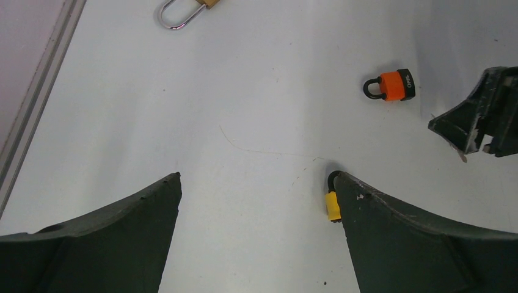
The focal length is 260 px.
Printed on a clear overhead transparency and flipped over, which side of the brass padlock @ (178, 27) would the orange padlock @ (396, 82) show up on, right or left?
left

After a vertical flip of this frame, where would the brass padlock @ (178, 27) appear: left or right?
left

